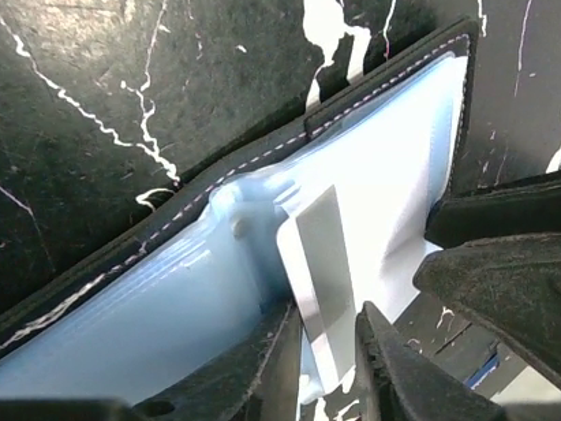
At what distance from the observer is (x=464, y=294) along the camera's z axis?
141mm

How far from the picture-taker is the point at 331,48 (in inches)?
4.71

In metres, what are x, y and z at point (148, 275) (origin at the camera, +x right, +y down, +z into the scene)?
(-0.026, 0.013, 0.107)

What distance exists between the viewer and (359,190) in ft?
0.436

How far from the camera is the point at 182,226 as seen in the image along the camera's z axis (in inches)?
4.35

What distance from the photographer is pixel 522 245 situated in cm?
13.2

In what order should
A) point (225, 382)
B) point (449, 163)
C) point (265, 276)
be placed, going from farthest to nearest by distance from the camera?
point (449, 163)
point (265, 276)
point (225, 382)

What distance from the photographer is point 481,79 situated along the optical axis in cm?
16.5

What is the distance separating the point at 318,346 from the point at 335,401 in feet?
0.209

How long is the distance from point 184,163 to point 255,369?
43mm

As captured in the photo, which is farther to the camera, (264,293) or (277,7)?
(264,293)

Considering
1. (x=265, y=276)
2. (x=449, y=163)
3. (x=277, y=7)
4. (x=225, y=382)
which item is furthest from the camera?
(x=449, y=163)

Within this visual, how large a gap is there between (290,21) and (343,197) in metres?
0.042

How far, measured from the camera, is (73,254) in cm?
10.2

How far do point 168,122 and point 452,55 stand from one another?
83 mm

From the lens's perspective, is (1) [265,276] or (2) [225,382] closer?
(2) [225,382]

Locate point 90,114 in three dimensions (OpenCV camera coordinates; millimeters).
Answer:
(-31, -16, 93)

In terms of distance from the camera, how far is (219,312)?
12.2 centimetres

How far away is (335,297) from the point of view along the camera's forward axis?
0.481 feet

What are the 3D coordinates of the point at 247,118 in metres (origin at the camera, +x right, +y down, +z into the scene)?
(-0.006, -0.019, 0.114)

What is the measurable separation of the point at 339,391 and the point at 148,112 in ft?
0.468

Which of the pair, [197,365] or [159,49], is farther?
[197,365]

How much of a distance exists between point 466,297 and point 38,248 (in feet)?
0.342
